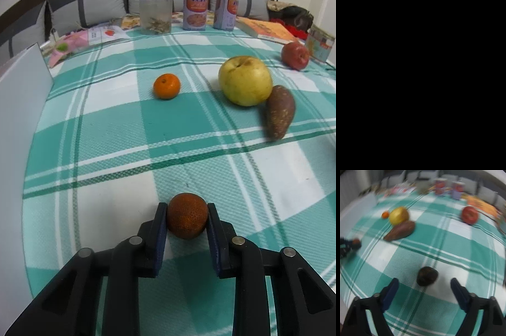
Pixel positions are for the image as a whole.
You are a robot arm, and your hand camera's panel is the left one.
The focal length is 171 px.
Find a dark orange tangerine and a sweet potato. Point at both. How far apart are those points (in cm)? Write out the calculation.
Dark orange tangerine: at (187, 219), depth: about 10.0 cm
Sweet potato: at (280, 111), depth: about 15.6 cm
Difference in the image plane: about 13.5 cm
Depth difference = 15.6 - 10.0 = 5.6 cm
Distance = sqrt(difference in the image plane^2 + depth difference^2) = sqrt(13.5^2 + 5.6^2) = 14.6 cm
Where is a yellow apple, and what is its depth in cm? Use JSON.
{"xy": [244, 81], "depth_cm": 15.6}
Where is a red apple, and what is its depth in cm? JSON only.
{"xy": [295, 55], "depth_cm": 24.3}
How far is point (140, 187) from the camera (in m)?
0.140
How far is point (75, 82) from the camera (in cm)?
22.4
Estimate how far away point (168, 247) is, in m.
0.116
